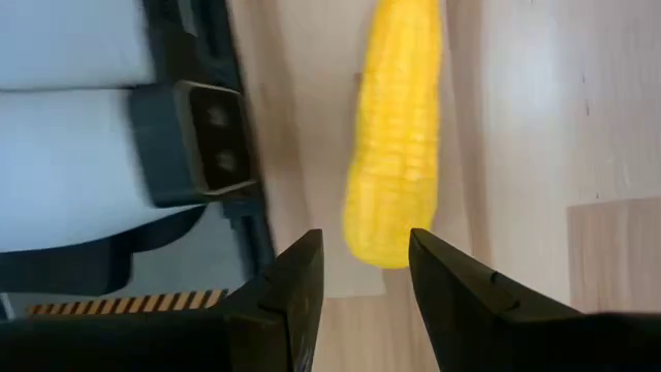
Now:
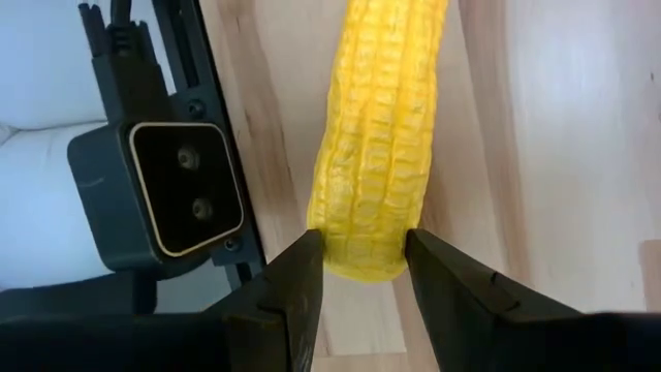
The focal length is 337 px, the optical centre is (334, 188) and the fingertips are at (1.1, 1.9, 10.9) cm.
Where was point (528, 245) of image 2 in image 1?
[487, 214]
